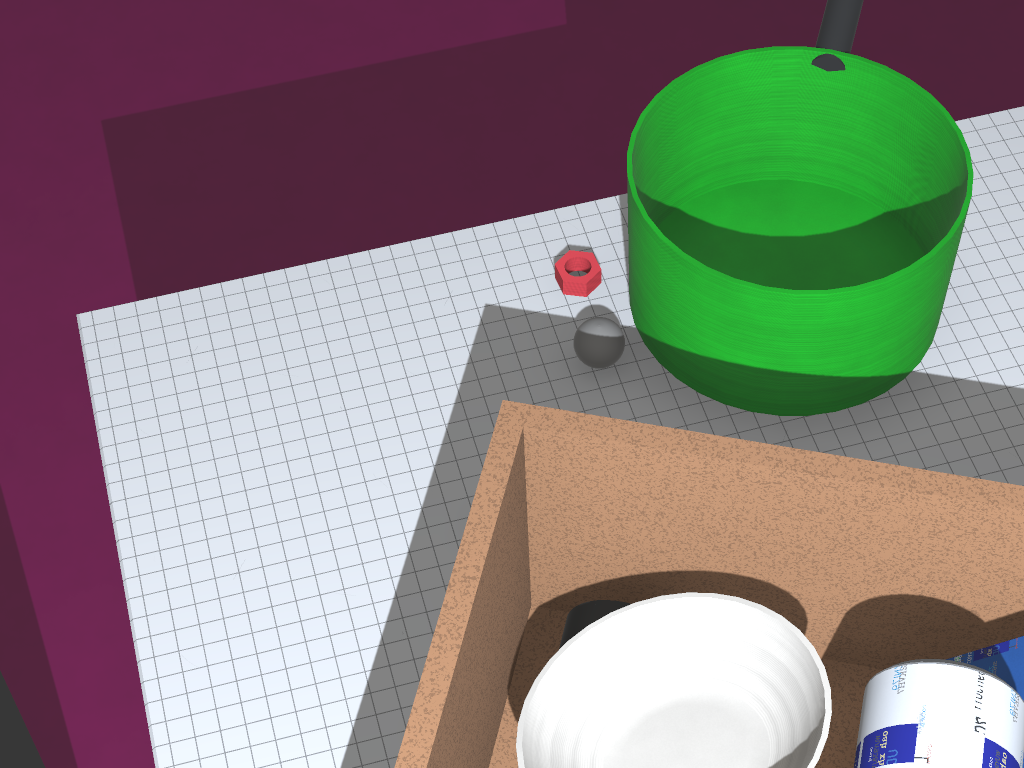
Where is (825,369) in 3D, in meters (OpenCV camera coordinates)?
(0.181, -0.008, 1.152)

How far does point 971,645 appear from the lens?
1039 millimetres

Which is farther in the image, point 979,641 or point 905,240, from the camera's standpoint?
point 905,240

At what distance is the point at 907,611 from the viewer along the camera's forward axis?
1028 mm

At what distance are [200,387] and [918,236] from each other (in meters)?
0.459

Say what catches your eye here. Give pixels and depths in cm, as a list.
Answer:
- pot (794, 215): 128.2 cm
- ball (599, 342): 119.1 cm

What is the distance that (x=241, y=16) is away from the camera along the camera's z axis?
2.797 m

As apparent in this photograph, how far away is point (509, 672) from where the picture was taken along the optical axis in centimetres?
106.7

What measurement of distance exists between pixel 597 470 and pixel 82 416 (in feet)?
4.869

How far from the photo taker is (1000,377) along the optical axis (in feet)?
3.939

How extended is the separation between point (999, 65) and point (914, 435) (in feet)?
5.369

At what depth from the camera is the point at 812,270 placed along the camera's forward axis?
125.2 centimetres

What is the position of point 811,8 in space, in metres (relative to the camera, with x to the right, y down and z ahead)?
(0.417, -0.523, 2.771)

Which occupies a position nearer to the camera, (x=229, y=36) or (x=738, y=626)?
(x=738, y=626)

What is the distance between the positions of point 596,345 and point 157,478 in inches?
10.70

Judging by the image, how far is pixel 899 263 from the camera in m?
1.254

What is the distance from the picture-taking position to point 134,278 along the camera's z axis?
2.501m

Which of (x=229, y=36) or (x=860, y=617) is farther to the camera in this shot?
(x=229, y=36)
